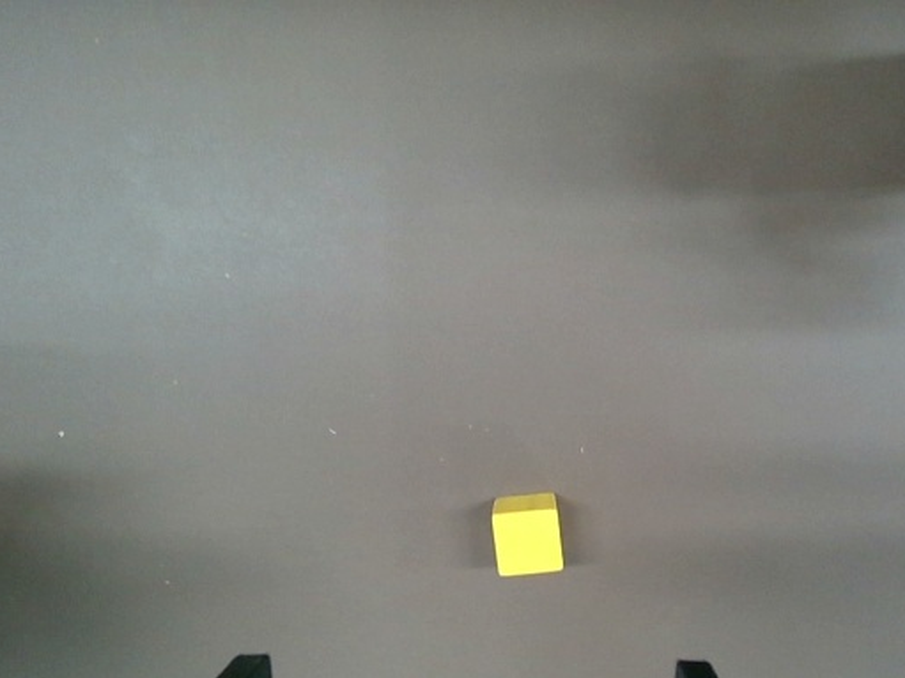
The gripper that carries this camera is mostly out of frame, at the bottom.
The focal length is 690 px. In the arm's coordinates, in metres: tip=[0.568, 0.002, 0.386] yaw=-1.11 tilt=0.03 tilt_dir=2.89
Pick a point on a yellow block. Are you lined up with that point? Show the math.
Yellow block: pixel (525, 533)
Spot straight below the gripper: (515, 436)
Gap right in the picture ≈ 0.008 m
Gap up in the picture ≈ -0.065 m
Picture right, in the arm's axes = (cos(yaw), sin(yaw)) = (cos(-1.11), sin(-1.11)) = (0.445, -0.896)
Picture up, in the arm's axes = (-sin(yaw), cos(yaw)) = (0.896, 0.445)
Move = gap right · picture right + gap up · picture up = 0.008 · (0.445, -0.896) + (-0.065) · (0.896, 0.445) = (-0.055, -0.036) m
New position = tip + move = (0.568, 0.002) + (-0.055, -0.036) = (0.513, -0.034) m
Length of the move = √((-0.055)² + (-0.036)²) = 0.066 m
Lined up (within 0.02 m)? 0.066 ≥ 0.02, so no
